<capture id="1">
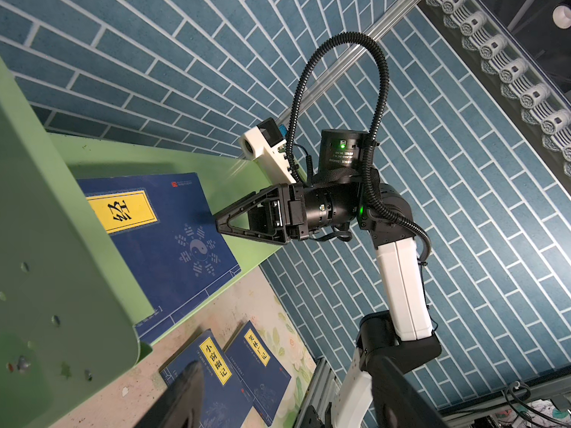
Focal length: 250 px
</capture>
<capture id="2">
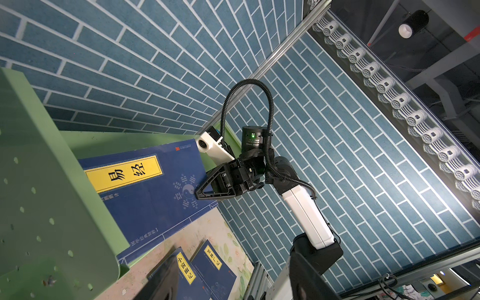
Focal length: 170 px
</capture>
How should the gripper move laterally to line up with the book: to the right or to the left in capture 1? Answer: Left
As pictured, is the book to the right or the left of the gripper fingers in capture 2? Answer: Left
